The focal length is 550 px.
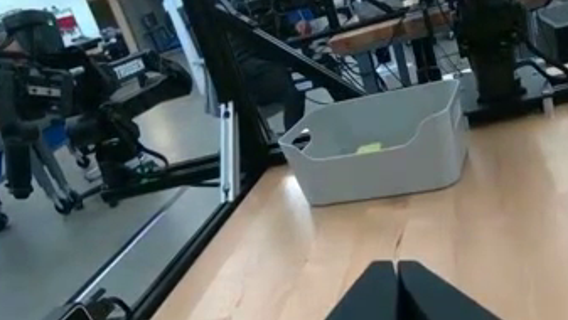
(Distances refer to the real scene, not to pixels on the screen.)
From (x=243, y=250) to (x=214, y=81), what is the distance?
0.295 meters

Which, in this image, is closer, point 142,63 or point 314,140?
point 314,140

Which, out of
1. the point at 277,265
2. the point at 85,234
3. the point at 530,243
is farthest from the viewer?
the point at 85,234

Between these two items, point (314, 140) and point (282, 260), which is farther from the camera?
point (314, 140)

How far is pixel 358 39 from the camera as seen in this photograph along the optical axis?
1.974 m

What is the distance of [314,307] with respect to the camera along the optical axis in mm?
432

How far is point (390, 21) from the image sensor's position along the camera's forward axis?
1999mm

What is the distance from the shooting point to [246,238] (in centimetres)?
61.0

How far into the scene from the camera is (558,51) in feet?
7.503

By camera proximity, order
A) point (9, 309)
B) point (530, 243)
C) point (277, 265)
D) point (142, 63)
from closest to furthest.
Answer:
point (530, 243), point (277, 265), point (142, 63), point (9, 309)

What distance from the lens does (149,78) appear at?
88.3 centimetres

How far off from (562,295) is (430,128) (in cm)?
22.8

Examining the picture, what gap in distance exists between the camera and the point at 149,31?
5191 millimetres

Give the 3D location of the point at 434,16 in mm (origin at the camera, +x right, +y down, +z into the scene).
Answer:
(524, -500, 1865)

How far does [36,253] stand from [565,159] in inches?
140.81

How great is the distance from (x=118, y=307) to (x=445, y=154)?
13.68 inches

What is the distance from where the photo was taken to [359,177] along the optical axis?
0.578 meters

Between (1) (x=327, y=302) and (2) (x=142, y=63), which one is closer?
(1) (x=327, y=302)

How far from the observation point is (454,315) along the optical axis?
7.6 cm

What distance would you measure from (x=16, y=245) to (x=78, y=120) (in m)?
3.383

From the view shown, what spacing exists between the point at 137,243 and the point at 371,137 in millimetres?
2640

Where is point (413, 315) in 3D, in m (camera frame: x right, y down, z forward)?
(0.020, 0.024, 0.082)

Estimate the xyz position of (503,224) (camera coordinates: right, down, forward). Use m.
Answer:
(0.189, 0.055, 0.449)
